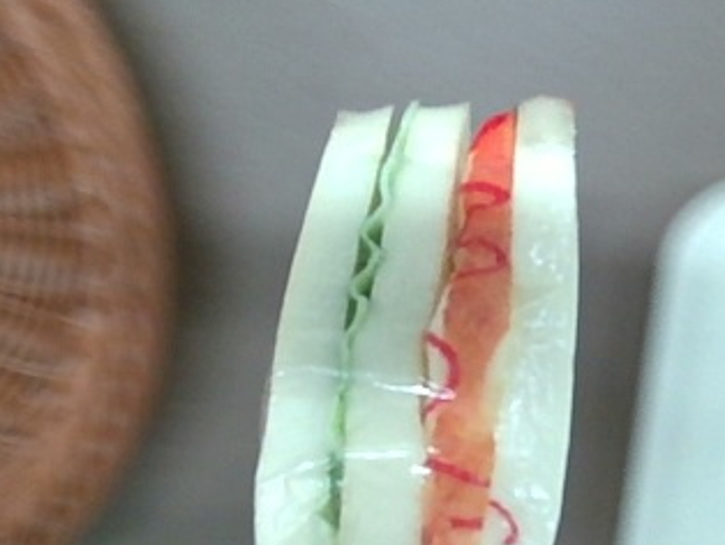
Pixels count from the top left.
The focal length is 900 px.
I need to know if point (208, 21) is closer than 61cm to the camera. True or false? true
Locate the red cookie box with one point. I can't see the red cookie box here.
